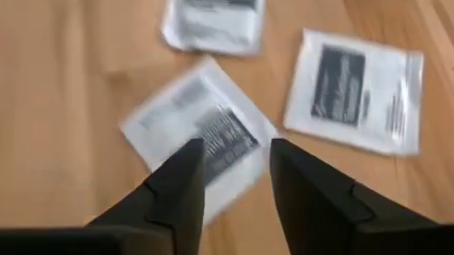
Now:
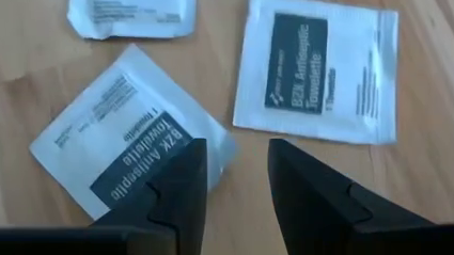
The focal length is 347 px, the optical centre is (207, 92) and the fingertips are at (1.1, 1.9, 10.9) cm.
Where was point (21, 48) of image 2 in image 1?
[122, 50]
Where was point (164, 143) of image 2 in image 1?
[227, 134]
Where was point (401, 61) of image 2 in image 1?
[425, 93]
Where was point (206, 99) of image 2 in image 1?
[263, 104]
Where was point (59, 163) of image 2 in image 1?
[142, 140]
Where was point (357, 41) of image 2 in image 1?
[388, 73]
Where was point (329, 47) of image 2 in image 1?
[366, 76]
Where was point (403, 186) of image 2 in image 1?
[422, 192]
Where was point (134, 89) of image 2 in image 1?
[207, 89]
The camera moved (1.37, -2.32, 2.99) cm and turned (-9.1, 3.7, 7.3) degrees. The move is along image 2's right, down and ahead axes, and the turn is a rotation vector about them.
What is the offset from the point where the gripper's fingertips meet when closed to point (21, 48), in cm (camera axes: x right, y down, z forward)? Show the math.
Match in image 1: (122, 50)
Lens distortion: small
Without the rotation = (122, 50) rotated by (9.1, -3.7, -7.3) degrees = (86, 5)
Disparity in x = 86 − 21 = 65 px
Pixels from centre = 86 − 207 = -121 px
Depth = (focal length × move right − pixels from centre × move ahead) / disparity = (347 × 1.37 − (-121) × 2.99) / 65 = (475.39 − (-361.79)) / 65 = 837.18 / 65 = 12.9 cm
Right of the camera = (x − centre x) × depth / focal length = (21 − 207) × 12.9 / 347 = -6.9 cm
Down from the camera = (y − centre y) × depth / focal length = (48 − 92) × 12.9 / 347 = -1.6 cm
From the fingertips = (right, down, depth) − fingertips = (-6.9, -1.6, 12.9) − (1.1, 1.9, 10.9) = (-8.0, -3.5, 2.0) cm
Is that point where the fingertips would close? no
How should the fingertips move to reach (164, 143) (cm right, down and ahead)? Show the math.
Match in image 1: (227, 134)
Lens distortion: small
Without the rotation = (227, 134) rotated by (9.1, -3.7, -7.3) degrees = (206, 77)
Disparity in y = 77 − 143 = -66 px
Pixels from centre = 77 − 92 = -15 px
Depth = (focal length × move down − pixels from centre × move ahead) / disparity = (347 × (-2.32) − (-15) × 2.99) / (-66) = (-805.04 − (-44.85)) / (-66) = -760.19 / (-66) = 11.5 cm
Right of the camera = (x − centre x) × depth / focal length = (164 − 207) × 11.5 / 347 = -1.4 cm
Down from the camera = (y − centre y) × depth / focal length = (143 − 92) × 11.5 / 347 = 1.7 cm
From the fingertips = (right, down, depth) − fingertips = (-1.4, 1.7, 11.5) − (1.1, 1.9, 10.9) = (-2.5, -0.2, 0.6) cm
Is that point where the fingertips would close? maybe
